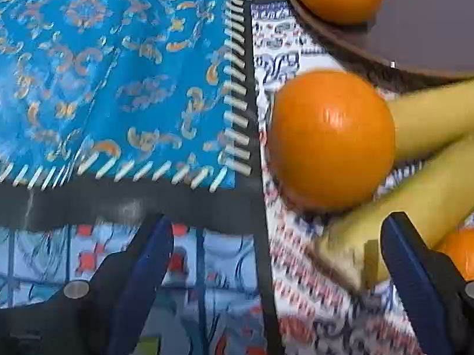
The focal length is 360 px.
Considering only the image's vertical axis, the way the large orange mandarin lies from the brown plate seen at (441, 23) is down.
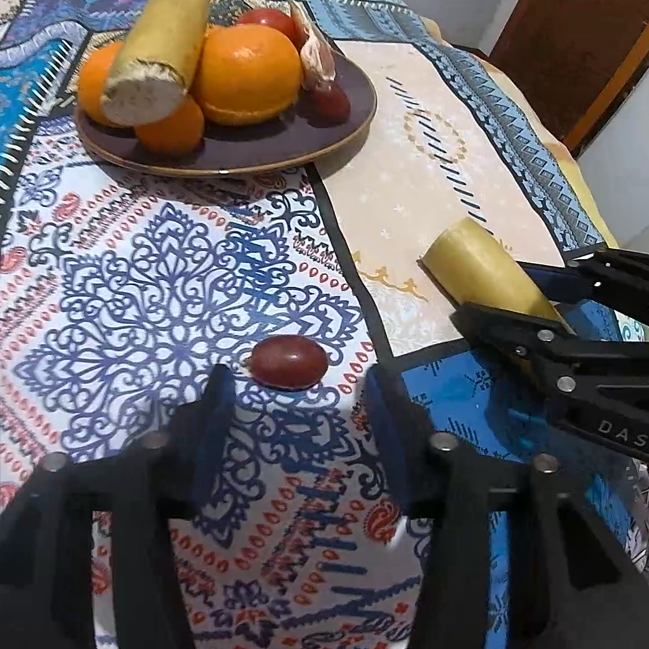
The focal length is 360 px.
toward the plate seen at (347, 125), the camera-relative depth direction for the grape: farther
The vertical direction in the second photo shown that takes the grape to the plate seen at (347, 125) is up.
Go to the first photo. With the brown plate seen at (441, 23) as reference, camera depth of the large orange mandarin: closer.
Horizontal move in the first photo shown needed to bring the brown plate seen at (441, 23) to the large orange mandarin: left.
